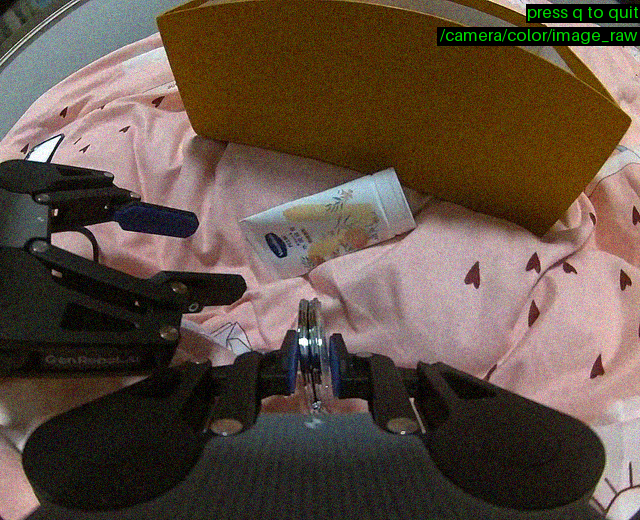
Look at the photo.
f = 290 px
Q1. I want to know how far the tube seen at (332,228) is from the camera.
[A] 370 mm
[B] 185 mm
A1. B

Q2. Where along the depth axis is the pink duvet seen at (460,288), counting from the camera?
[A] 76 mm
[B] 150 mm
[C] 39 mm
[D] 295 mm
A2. B

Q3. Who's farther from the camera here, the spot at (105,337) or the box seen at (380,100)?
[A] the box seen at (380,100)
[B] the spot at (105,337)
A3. A

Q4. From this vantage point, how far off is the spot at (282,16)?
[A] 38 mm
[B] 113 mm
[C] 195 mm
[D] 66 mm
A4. B

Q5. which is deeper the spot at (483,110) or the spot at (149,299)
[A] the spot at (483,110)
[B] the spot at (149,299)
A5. A

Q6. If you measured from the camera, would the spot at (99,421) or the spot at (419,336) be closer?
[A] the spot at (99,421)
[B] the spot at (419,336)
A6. A

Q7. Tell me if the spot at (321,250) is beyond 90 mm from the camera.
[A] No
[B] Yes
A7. B

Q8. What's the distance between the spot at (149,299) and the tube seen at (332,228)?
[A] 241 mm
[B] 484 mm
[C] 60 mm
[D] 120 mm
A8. D

